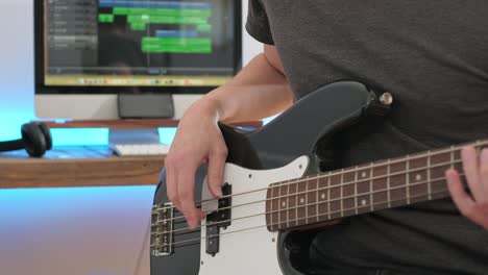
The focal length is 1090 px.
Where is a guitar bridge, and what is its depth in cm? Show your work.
Location: (162, 229)
Endpoints: (161, 255), (164, 203)
Span in the image = √((164 - 161)² + (255 - 203)²) = 52 px
True span ≈ 9.2 cm
Depth = focal length × true span / span in the image = 1090 × 9.2 / 52 = 192.8 cm
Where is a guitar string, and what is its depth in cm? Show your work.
Location: (347, 171)
Endpoints: (160, 208), (485, 143)
Span in the image = √((485 - 160)² + (208 - 143)²) = 331 px
True span ≈ 44.3 cm
Depth = focal length × true span / span in the image = 1090 × 44.3 / 331 = 145.9 cm
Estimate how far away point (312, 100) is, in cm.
162.6
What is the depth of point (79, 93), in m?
2.87
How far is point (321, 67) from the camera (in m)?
1.67
